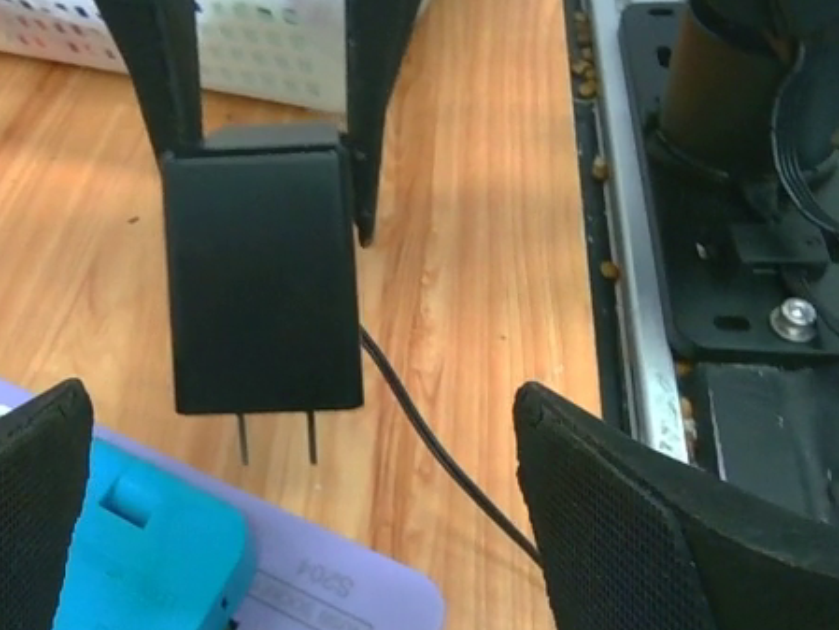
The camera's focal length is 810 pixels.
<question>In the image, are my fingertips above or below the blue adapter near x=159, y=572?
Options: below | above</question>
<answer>above</answer>
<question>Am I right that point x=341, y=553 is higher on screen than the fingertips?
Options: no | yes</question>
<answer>no</answer>
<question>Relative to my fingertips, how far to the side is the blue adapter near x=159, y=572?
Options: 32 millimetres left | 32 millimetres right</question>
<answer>32 millimetres left</answer>
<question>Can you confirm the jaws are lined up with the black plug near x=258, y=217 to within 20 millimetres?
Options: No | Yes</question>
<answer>No</answer>
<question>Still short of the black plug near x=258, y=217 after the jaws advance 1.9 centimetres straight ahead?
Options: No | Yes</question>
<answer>No</answer>
